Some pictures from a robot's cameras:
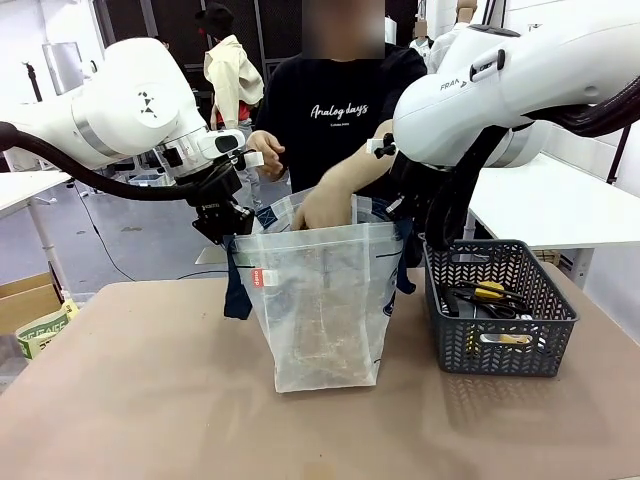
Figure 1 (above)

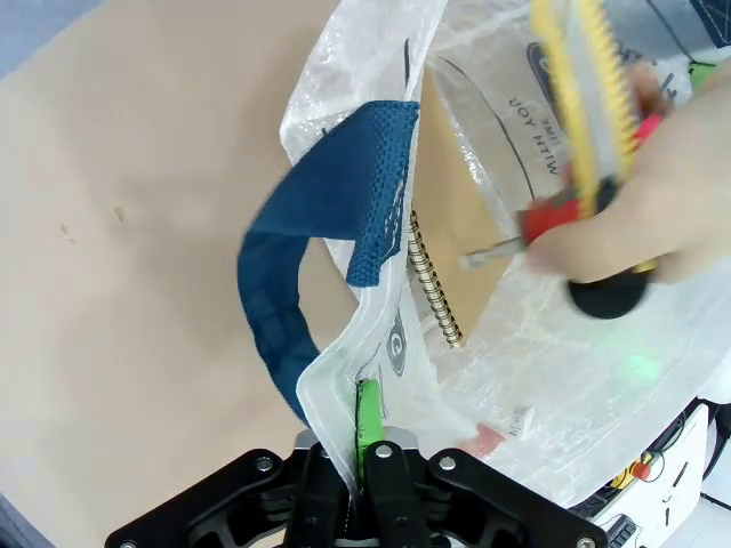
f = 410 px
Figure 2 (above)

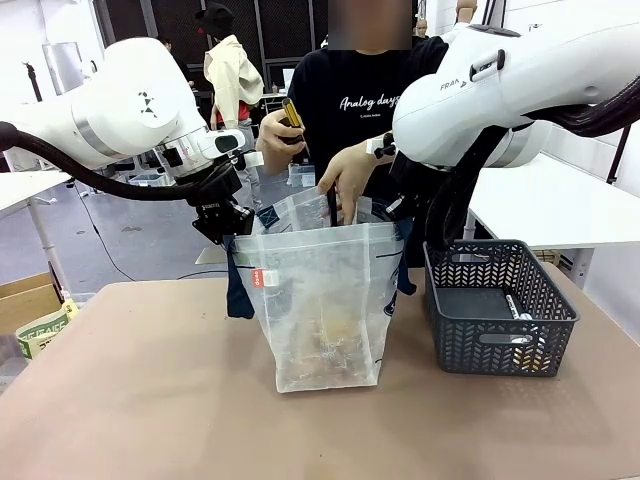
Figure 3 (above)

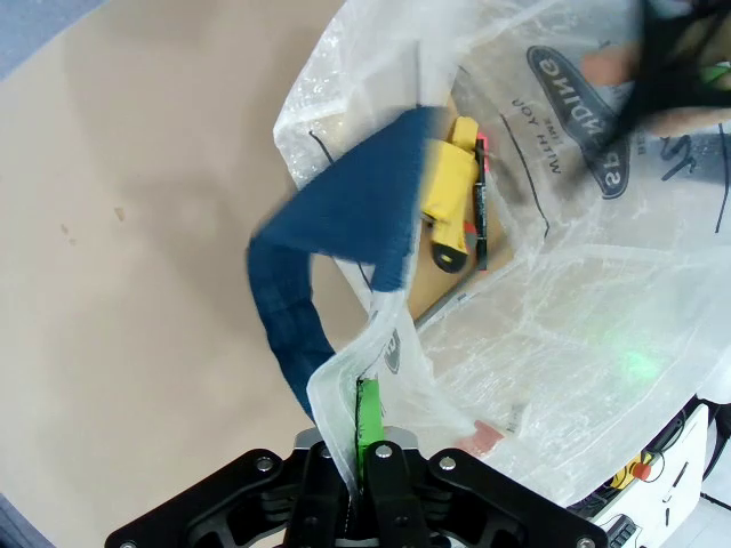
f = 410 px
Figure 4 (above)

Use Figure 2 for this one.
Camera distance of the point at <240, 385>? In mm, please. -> 374 mm
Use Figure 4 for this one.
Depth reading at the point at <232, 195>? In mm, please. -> 339 mm
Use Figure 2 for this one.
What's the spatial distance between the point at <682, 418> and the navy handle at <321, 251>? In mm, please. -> 962 mm
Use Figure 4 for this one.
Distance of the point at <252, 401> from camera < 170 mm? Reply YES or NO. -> NO
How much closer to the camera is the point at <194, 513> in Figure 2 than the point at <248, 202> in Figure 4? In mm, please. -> 269 mm
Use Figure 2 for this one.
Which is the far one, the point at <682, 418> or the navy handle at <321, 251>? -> The point at <682, 418>
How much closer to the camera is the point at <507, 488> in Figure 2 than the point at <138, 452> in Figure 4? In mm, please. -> 274 mm
